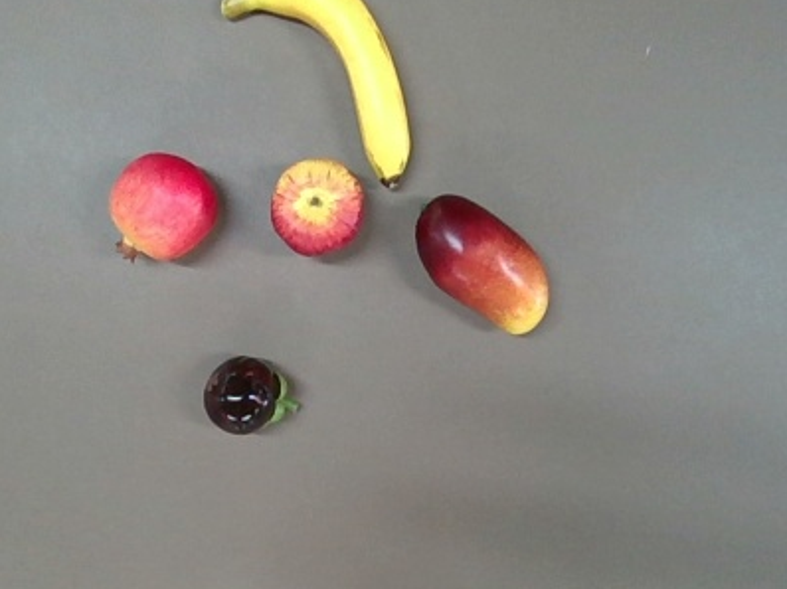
Compared with the spot now at the image centre, does the small dark round fruit at (242,396) slip out of the picture earlier or later when the camera turns left?
(1) later
(2) earlier
=> 1
If I put my fingers on the right side of the red-yellow mango, from the camera's view, are they between the red-yellow mango and the apple?
(1) no
(2) yes
=> 1
If the robot collected items in top-down order as shown in the photo, which of the larger plain red fruit at (167,206) or the yellow banana would be collected later?
(1) the yellow banana
(2) the larger plain red fruit
=> 2
If the image is revealed gradually from the bottom up, which of the yellow banana or the larger plain red fruit at (167,206) appears first?
(1) the yellow banana
(2) the larger plain red fruit
=> 2
To grab the larger plain red fruit at (167,206) from the side while staying clear of the apple, approach from its right or left side, camera's view?
(1) right
(2) left
=> 2
